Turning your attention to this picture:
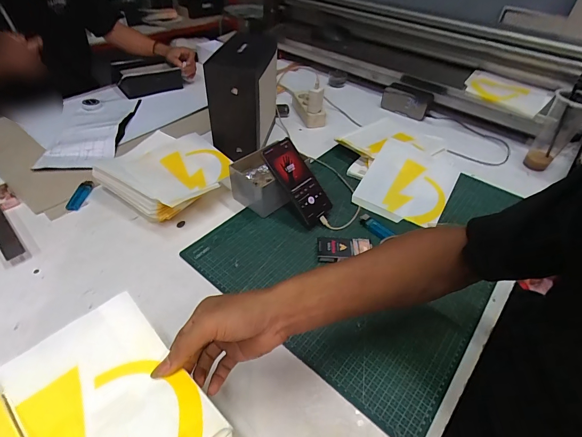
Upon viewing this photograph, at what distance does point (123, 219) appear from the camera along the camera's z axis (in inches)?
24.90

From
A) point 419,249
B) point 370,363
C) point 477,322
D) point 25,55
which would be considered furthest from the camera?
point 25,55

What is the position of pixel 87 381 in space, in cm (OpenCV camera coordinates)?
(-17.8, 14.3, 28.1)

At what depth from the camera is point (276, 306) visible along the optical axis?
1.024 ft

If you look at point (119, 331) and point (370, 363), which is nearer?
point (119, 331)

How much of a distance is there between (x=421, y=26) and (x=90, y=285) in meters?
1.35

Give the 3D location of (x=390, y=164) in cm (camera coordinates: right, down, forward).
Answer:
(21.4, -11.6, 68.8)

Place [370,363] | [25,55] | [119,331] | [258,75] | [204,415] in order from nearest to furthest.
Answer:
[204,415]
[119,331]
[370,363]
[258,75]
[25,55]

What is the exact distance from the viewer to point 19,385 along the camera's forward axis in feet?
0.88

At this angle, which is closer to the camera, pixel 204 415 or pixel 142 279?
pixel 204 415

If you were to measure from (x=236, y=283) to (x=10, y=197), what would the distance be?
1.681ft

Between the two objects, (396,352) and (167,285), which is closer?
(396,352)

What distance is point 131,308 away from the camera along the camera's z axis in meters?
0.32

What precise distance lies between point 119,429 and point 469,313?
0.48 m

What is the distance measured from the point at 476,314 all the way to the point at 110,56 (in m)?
1.54

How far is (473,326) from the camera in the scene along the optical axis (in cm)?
48.2

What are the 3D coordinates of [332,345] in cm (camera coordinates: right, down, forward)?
(5.9, 18.0, 45.6)

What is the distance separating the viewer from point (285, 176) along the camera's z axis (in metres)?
0.60

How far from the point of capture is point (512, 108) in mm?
880

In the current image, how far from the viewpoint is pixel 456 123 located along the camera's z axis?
3.027 feet

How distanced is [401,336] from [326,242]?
19.2cm

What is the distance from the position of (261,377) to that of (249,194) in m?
0.34

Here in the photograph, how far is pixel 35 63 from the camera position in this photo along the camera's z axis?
0.86 meters
